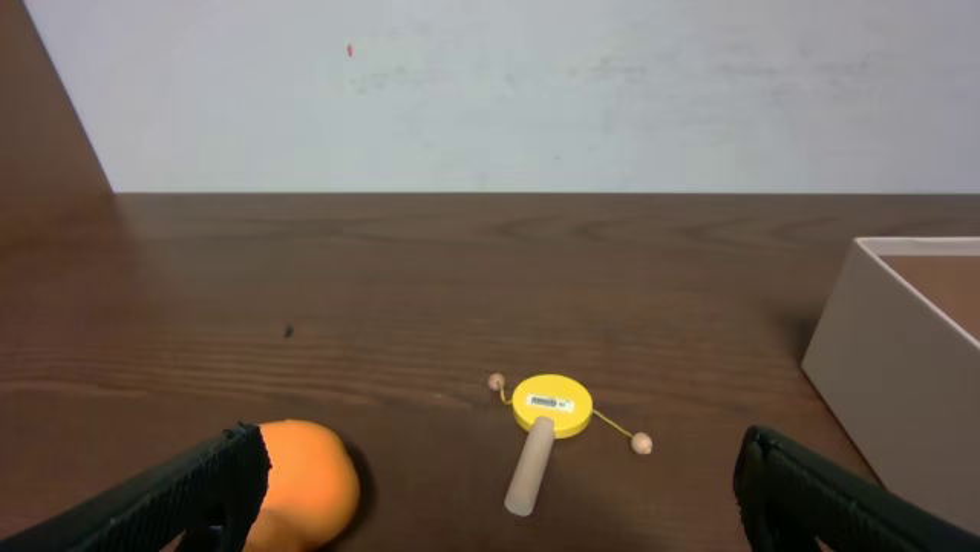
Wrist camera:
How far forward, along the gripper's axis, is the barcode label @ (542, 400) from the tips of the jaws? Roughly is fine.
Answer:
about 17 cm
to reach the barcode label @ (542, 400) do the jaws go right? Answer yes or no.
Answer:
yes
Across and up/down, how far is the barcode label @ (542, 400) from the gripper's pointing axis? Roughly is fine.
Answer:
right: 3 cm and down: 13 cm
